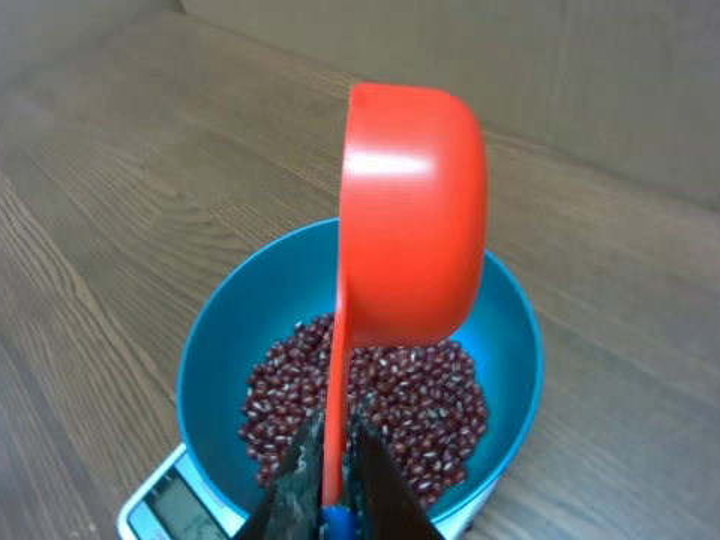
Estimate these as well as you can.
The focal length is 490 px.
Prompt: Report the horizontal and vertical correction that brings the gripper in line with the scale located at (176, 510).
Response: left 9.9cm; down 16.8cm

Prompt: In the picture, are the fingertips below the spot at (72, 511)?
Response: no

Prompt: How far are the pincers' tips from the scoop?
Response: about 5.5cm

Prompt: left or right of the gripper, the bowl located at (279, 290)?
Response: left

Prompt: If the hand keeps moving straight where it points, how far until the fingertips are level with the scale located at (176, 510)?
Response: about 11.9cm

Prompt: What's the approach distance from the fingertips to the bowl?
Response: about 18.3cm

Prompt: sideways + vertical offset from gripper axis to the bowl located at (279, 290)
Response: left 4.2cm; down 6.0cm

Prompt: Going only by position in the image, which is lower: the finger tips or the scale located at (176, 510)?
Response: the scale located at (176, 510)

